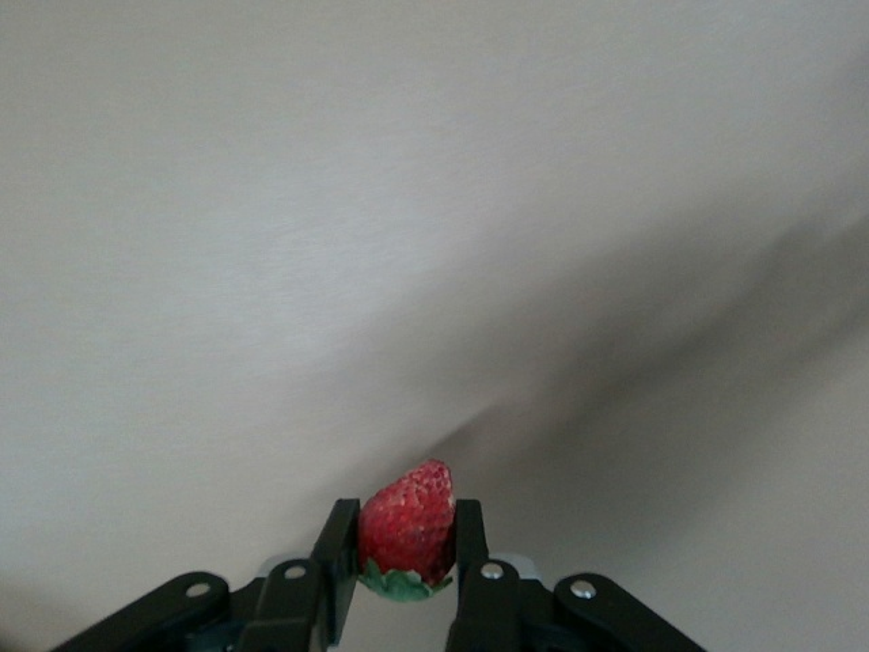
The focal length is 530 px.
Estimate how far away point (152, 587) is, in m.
0.228
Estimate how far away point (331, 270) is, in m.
0.217
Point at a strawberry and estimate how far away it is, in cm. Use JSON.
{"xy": [405, 522], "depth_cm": 13.7}
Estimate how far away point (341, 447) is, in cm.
22.3
